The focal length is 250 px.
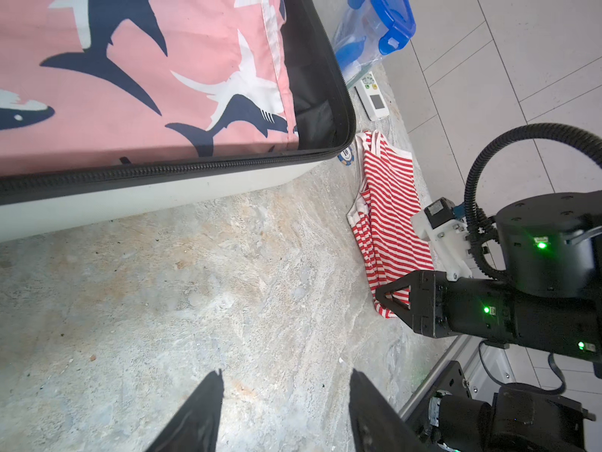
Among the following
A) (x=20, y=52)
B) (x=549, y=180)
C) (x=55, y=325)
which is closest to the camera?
(x=20, y=52)

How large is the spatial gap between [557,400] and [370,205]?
0.984 feet

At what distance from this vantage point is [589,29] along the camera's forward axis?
43.8 cm

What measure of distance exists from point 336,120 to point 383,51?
0.107m

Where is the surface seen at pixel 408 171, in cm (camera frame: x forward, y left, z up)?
(52.6, -21.4, 10.1)

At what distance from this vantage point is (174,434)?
0.059 m

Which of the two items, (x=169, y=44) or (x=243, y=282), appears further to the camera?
(x=243, y=282)

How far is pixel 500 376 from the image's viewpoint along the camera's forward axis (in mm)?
528

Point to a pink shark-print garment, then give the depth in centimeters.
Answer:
[93,78], 15.1 centimeters

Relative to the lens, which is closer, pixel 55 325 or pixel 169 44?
pixel 55 325

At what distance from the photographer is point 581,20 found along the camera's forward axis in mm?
442

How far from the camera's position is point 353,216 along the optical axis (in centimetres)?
38.8

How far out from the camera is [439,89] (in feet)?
1.948

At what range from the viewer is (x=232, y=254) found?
0.830 ft

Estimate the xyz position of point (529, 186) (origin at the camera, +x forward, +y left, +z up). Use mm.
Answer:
(502, -425, 67)

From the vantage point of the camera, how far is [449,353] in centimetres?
44.0

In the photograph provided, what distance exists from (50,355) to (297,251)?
22.8 centimetres

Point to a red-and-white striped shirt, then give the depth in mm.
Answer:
[387, 203], 441 mm

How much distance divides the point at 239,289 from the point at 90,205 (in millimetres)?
142
